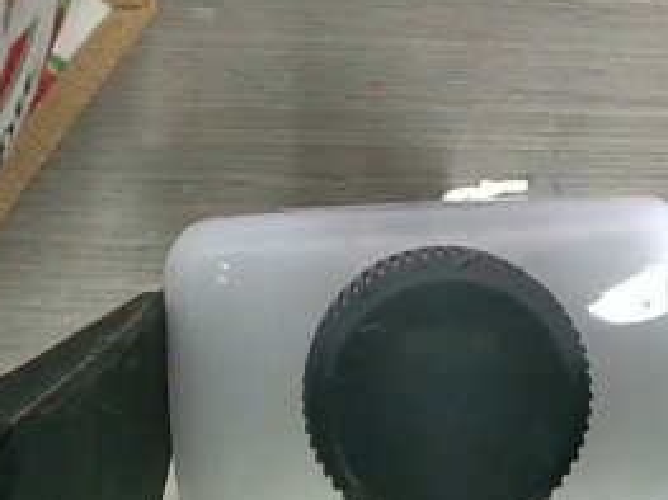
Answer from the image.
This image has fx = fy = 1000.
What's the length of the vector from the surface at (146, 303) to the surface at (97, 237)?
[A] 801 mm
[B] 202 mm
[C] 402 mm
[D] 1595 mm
B
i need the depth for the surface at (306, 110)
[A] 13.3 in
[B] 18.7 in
A
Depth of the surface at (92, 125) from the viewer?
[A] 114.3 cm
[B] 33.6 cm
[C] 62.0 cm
B
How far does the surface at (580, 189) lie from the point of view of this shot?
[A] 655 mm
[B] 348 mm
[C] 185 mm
B
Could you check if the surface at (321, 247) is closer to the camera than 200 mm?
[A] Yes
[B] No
A
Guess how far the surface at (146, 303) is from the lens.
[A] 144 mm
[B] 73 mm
A
